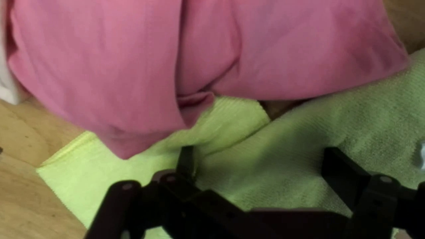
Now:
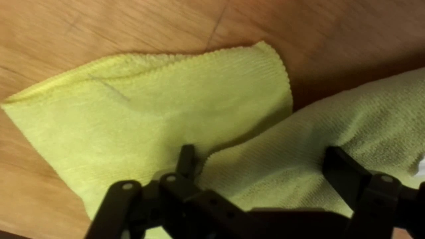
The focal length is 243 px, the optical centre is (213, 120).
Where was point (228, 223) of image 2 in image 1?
on the gripper
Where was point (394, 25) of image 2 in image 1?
out of view
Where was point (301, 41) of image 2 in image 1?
hidden
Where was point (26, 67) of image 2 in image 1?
hidden
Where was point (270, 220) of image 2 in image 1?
on the gripper
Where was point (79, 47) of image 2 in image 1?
hidden
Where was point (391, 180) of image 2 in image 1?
on the gripper
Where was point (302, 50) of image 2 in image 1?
hidden
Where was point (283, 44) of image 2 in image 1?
hidden
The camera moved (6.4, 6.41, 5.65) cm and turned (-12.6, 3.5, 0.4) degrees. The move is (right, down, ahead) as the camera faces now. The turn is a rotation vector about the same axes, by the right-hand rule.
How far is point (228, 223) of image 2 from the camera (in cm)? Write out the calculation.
In image 1: it moves with the camera, so can't triangulate
Depth by eye ≈ 8.0 cm
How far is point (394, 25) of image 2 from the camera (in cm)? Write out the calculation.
In image 1: out of view, so can't triangulate
Depth by eye ≈ 13.0 cm
